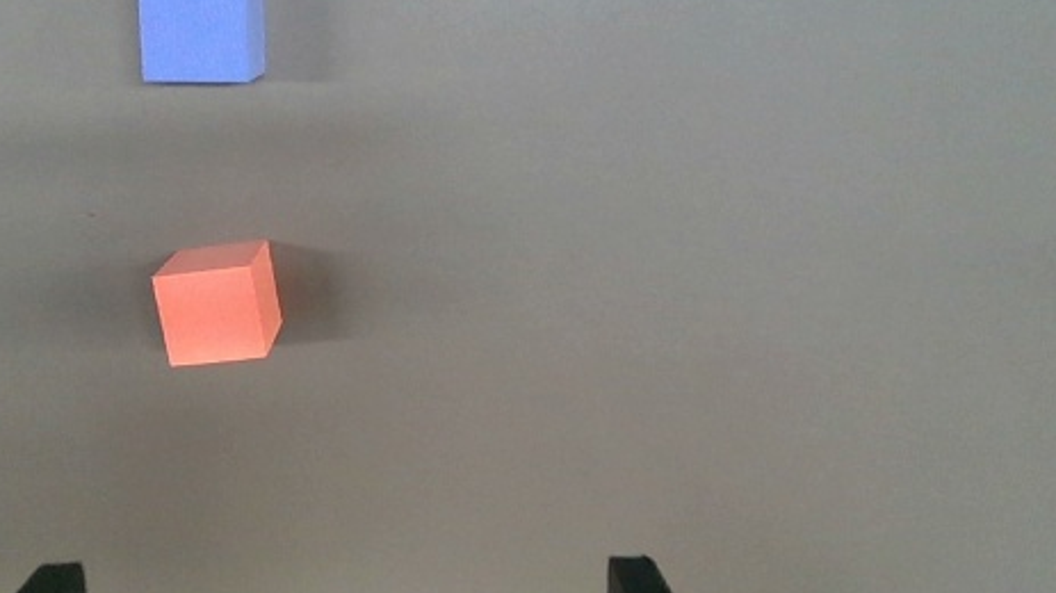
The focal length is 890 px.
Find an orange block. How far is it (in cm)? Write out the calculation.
Position in the image: (215, 295)
Edges: (210, 246), (225, 361)
Apparent size = sqrt((225 - 210)^2 + (361 - 246)^2) = 116 px
Actual size: about 7.7 cm
Depth = focal length * actual size / apparent size = 890 * 7.7 / 116 = 59.1 cm
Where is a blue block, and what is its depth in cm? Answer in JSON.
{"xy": [201, 19], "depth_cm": 50.3}
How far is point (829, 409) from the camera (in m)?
0.628
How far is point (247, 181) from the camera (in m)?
0.590
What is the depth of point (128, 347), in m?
0.630
